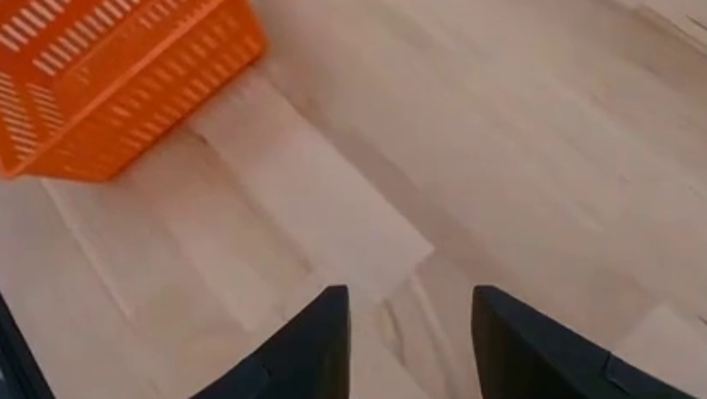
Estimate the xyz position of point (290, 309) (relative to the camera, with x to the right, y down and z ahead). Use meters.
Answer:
(-0.029, 0.051, 0.259)

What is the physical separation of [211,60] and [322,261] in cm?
11.7

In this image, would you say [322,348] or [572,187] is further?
[572,187]

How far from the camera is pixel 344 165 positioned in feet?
0.89

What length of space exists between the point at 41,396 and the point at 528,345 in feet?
0.97

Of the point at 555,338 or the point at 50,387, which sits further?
the point at 50,387

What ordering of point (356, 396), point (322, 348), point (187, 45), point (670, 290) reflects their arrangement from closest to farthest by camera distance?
point (322, 348) → point (670, 290) → point (356, 396) → point (187, 45)

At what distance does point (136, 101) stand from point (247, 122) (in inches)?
2.20

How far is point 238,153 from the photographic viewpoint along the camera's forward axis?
0.29 meters

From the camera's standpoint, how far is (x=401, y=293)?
9.60 inches

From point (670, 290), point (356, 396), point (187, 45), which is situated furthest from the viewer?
point (187, 45)

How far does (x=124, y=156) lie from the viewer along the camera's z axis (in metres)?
0.30

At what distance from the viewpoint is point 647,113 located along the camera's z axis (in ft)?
0.76

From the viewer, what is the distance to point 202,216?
0.954 ft

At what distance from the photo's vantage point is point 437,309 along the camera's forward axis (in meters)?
0.24

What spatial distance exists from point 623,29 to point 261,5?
0.632 feet

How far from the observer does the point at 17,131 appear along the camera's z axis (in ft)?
0.98

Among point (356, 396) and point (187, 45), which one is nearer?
point (356, 396)

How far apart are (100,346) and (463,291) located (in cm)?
18.9

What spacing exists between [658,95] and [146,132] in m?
0.25

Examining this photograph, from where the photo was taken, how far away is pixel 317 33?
30.1 cm

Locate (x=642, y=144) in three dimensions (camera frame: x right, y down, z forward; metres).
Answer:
(0.121, -0.023, 0.229)

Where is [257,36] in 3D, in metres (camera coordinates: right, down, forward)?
(-0.050, -0.085, 0.292)
